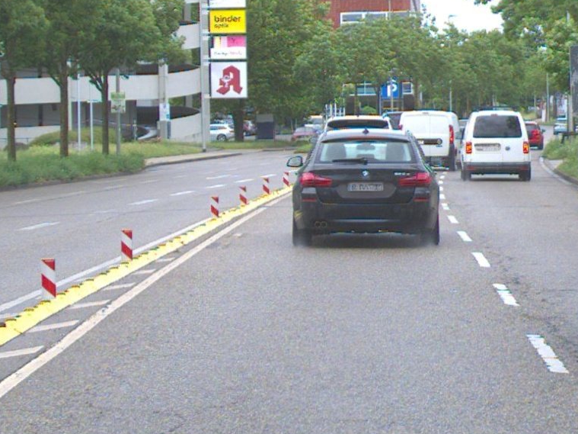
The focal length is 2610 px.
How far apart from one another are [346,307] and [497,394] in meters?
6.96

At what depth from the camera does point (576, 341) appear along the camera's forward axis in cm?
1871

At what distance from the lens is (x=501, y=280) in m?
26.0

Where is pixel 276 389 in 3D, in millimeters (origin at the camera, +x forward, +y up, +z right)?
(15631, -1021, -78)

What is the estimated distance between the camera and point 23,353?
59.5 ft

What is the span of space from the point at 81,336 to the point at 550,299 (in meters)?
5.21

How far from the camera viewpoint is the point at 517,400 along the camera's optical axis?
49.0 feet

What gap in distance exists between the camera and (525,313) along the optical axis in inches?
846

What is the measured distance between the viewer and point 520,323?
2022 cm

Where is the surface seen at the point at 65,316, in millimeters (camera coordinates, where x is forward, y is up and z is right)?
(21684, -818, -1840)

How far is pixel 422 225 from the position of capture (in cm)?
3136

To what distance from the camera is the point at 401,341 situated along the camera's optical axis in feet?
61.6

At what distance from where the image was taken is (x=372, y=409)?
47.9ft

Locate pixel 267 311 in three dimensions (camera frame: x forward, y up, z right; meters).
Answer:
(21.96, -0.79, -0.18)
